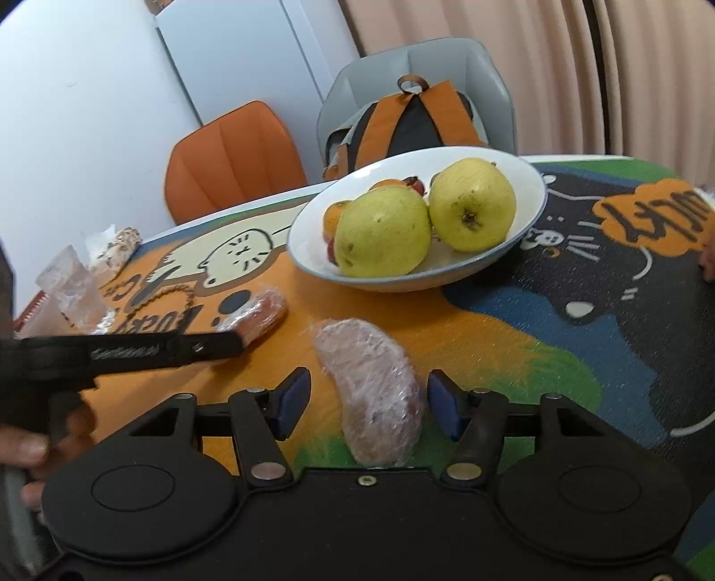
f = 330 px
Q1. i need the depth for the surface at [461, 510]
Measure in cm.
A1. 4.6 centimeters, roughly.

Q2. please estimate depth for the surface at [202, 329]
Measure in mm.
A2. I'd say 278 millimeters.

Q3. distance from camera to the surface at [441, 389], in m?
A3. It's 0.112 meters away.

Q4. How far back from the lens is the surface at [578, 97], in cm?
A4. Looks like 97.4 centimeters.

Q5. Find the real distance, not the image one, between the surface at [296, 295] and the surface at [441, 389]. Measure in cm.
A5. It's about 18.0 centimeters.

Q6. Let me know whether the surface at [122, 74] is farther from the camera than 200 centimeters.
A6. No.

